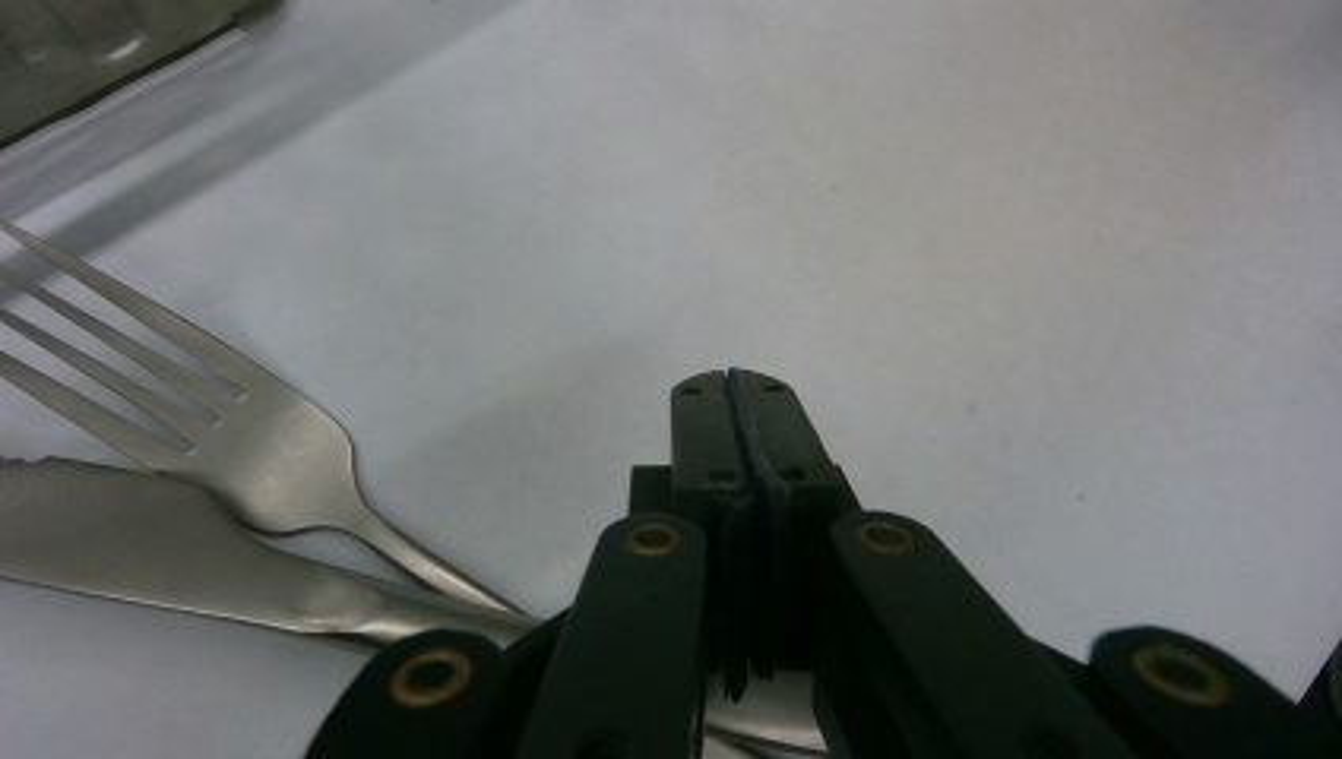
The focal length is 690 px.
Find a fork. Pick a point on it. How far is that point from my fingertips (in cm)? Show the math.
Where the fingertips would meet: at (729, 425), depth: about 11.4 cm
Fork: at (254, 441), depth: about 12.0 cm
Forward = object depth - fingertip depth = 12.0 - 11.4 = 0.6 cm
Right of the fingertips: about -8.3 cm
Down from the fingertips: about 0.3 cm
Distance = sqrt(forward^2 + right^2 + down^2) = sqrt(0.6^2 + (-8.3)^2 + 0.3^2) = 8.3 cm
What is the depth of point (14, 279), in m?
0.120
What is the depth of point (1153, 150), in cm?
17.1
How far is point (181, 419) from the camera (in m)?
0.119
